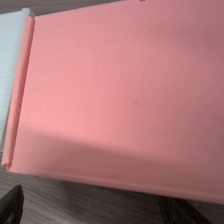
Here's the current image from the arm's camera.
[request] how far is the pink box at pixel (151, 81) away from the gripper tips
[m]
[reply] It's 0.075 m.
